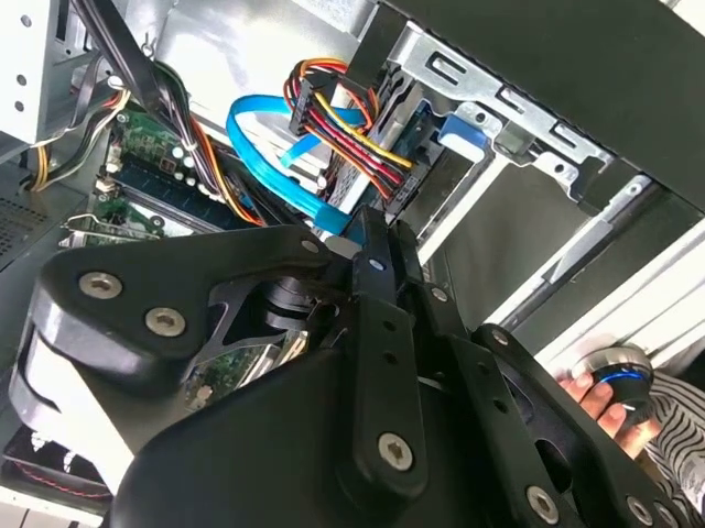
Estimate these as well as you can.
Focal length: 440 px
**How far from the camera would you say point (241, 277) is?
[A] 15 centimetres
[B] 6 centimetres
[C] 4 centimetres
[D] 9 centimetres**
D

**Straight-line distance, point (61, 341) to point (342, 433)?
[A] 5 centimetres
[B] 9 centimetres**
A

**How far away does point (595, 188) sit from the point where this was shot?
[A] 10 centimetres
[B] 23 centimetres
[C] 15 centimetres**
C

**How far back from the lens is point (307, 46)?
[A] 41 centimetres
[B] 28 centimetres**
B

**5.3 centimetres: is point (130, 308) farther than that from the camera?
[A] No
[B] Yes**
B

**So how far away from us is point (383, 51) in this picture?
[A] 13 centimetres
[B] 8 centimetres**
A

**Please report the distance between the lens and point (61, 341).
[A] 7 centimetres
[B] 11 centimetres**
A

